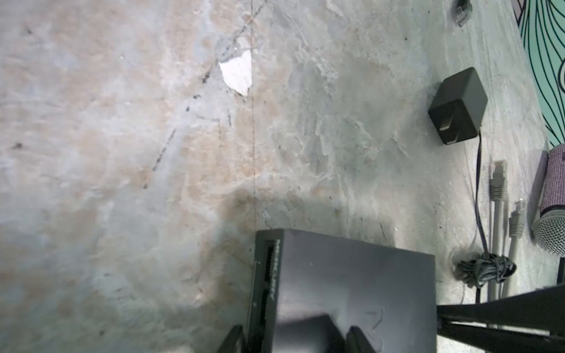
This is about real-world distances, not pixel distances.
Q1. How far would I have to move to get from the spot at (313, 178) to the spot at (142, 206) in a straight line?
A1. around 7.5 centimeters

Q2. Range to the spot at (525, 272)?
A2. around 29.1 centimeters

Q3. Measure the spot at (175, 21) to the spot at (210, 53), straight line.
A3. around 1.6 centimeters

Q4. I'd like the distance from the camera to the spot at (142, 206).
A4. around 8.7 centimeters

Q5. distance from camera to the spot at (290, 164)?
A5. around 12.3 centimeters

